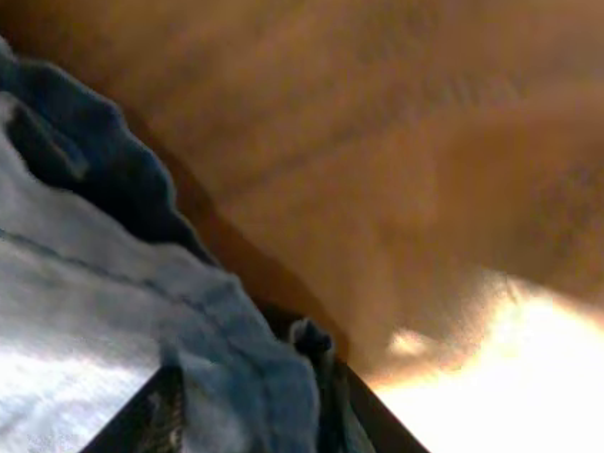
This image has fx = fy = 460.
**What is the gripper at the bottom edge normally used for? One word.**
Grasping

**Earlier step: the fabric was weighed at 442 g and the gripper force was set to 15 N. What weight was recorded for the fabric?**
The fabric's recorded weight was 442 g.

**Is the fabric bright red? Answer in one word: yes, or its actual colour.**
Blue

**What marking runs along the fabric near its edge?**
A line of stitching

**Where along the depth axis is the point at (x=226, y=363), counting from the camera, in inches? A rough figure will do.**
4

